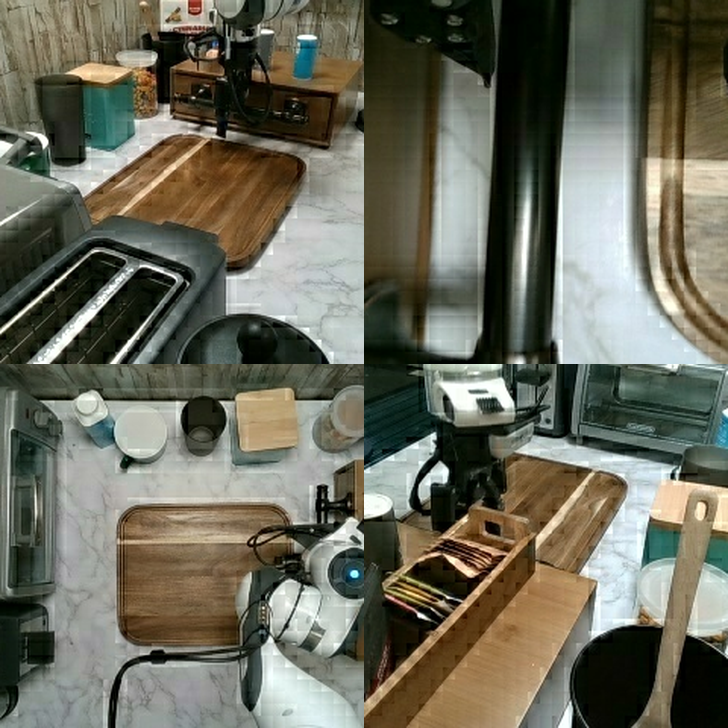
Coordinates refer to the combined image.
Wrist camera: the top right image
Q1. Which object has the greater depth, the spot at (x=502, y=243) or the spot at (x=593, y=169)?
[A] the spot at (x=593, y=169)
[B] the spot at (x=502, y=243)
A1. A

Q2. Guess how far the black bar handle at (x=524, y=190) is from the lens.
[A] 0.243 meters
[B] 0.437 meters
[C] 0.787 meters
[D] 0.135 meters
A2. D

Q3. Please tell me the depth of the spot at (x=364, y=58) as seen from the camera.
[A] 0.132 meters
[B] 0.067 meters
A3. A

